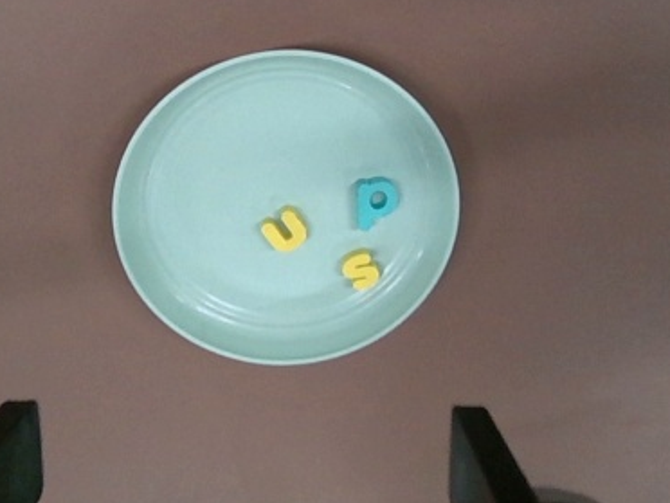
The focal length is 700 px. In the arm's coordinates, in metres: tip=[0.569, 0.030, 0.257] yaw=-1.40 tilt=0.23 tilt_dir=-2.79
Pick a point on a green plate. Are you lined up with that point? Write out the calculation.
Green plate: at (267, 132)
Spot straight below the gripper: (255, 123)
Gap right in the picture ~ 0.007 m
Gap up in the picture ~ -0.006 m
Picture right, in the arm's axes = (cos(yaw), sin(yaw)) = (cos(-1.40), sin(-1.40)) = (0.170, -0.985)
Picture up, in the arm's axes = (-sin(yaw), cos(yaw)) = (0.985, 0.170)
Move = gap right * picture right + gap up * picture up = 0.007 * (0.170, -0.985) + (-0.006) * (0.985, 0.170) = (-0.005, -0.008) m
New position = tip + move = (0.569, 0.030) + (-0.005, -0.008) = (0.564, 0.022) m
Length of the move = sqrt((-0.005)**2 + (-0.008)**2) = 0.009 m
Lined up (within 0.02 m)? 0.009 < 0.02, so yes
